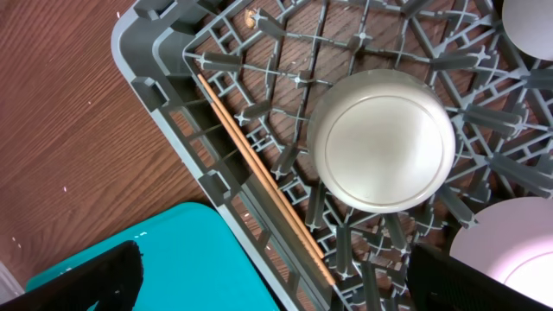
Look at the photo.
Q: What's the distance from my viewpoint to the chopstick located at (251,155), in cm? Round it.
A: Depth: 30 cm.
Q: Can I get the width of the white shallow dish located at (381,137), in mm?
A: It measures about 96 mm.
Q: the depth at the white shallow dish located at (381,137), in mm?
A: It's about 198 mm away.
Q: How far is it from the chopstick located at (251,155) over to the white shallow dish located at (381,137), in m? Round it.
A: Best guess: 0.15 m.
